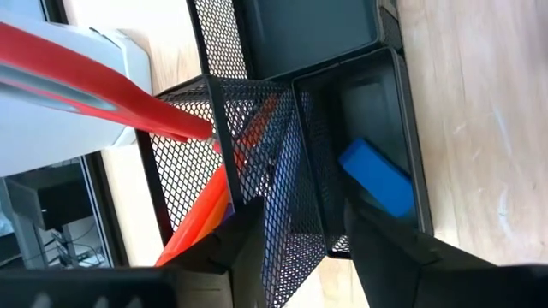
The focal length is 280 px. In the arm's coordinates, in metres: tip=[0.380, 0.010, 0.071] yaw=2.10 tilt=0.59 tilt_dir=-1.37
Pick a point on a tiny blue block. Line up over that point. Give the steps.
Tiny blue block: at (381, 179)
Going straight down, the gripper lands at: (355, 172)
Error right in the picture: about 0.016 m
Error up in the picture: about -0.001 m
Picture right, in the arm's axes = (cos(yaw), sin(yaw)) = (cos(2.10), sin(2.10)) = (-0.505, 0.863)
Picture up, in the arm's axes = (-sin(yaw), cos(yaw)) = (-0.863, -0.505)
Move = error right * picture right + error up * picture up = 0.016 * (-0.505, 0.863) + (-0.001) * (-0.863, -0.505) = (-0.007, 0.014) m
Target = tip + move = (0.380, 0.010) + (-0.007, 0.014) = (0.373, 0.024) m
Distance to move = sqrt((-0.007)^2 + 0.014^2) = 0.016 m
Lined up to begin with (within 0.02 m)? 0.016 < 0.02, so yes
